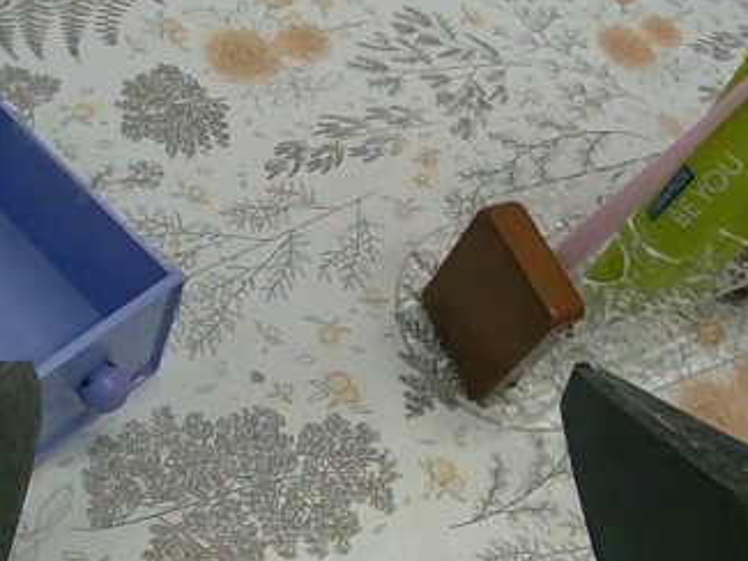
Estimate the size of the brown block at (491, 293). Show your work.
Real span ≈ 5.9 cm
Opposite edges: (458, 244), (535, 359)
Span in pixels = √((535 − 458)² + (359 − 244)²) = 138 px
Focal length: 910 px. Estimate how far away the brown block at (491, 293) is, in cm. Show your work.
Distance from the camera = focal length × real span / span in pixels = 910 × 5.9 / 138 = 38.9 cm
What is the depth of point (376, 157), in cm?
48.5
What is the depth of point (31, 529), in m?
0.342
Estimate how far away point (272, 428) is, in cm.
38.8
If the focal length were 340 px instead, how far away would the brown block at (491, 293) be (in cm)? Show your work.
Distance from the camera = focal length × real span / span in pixels = 340 × 5.9 / 138 = 14.5 cm
